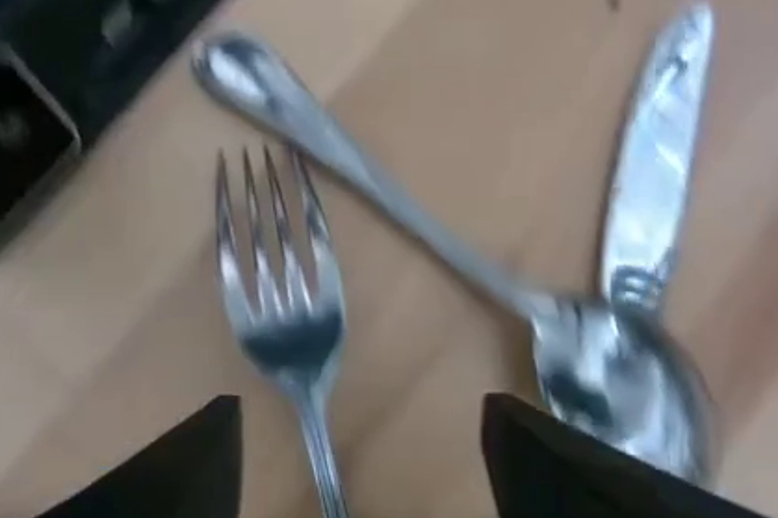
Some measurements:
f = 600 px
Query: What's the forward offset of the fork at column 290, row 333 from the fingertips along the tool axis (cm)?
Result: About 5.0 cm
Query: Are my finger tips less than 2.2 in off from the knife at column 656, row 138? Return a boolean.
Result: False
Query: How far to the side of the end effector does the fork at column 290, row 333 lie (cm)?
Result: 1.3 cm to the left
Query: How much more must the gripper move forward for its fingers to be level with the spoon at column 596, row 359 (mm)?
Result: About 42 mm
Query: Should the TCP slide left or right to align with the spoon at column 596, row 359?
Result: Right
